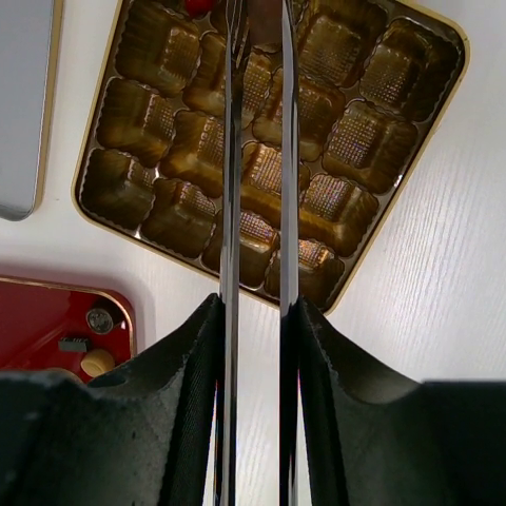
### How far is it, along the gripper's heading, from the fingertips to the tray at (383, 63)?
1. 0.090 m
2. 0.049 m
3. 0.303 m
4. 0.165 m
4

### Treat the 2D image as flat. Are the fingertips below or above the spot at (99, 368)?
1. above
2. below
1

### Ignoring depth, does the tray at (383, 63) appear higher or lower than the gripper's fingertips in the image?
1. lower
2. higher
2

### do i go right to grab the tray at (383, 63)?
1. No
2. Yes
2

